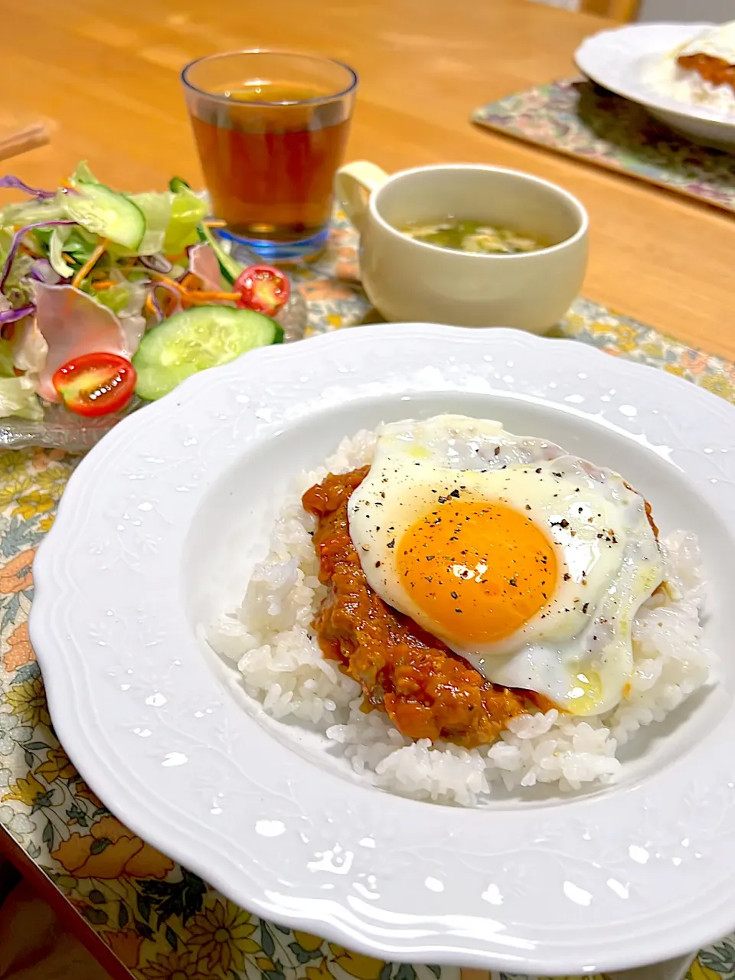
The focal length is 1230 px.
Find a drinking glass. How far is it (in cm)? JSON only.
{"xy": [272, 144], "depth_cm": 56.4}
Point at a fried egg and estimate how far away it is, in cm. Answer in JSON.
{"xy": [510, 553], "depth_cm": 40.9}
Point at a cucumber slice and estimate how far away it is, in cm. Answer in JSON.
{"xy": [197, 345], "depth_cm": 50.7}
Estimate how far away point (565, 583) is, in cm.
40.8
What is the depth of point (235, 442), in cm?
45.0
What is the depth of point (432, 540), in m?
0.412
